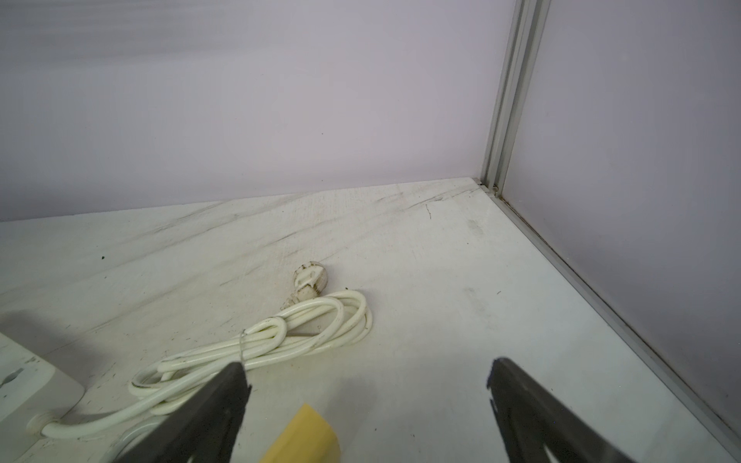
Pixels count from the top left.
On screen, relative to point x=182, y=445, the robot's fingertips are higher.
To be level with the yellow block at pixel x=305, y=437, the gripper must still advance 17 millimetres.
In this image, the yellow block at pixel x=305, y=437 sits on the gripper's left.
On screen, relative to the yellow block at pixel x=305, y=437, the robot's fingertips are higher.
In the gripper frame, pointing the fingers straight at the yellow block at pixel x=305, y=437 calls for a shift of 34 millimetres to the left and 72 millimetres down.
